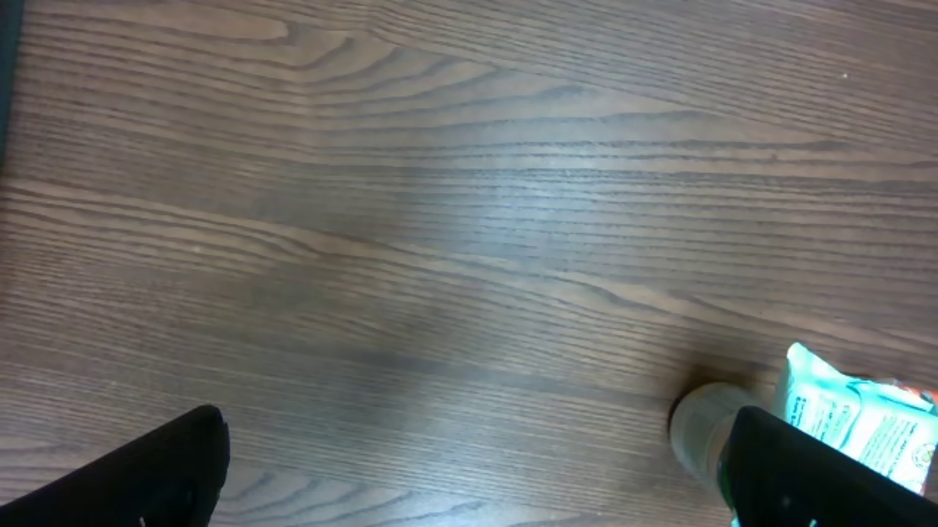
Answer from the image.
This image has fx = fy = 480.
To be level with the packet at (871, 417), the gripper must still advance 4 inches.
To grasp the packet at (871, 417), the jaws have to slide right.
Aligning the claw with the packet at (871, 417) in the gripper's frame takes 7 inches to the right and 3 inches down.
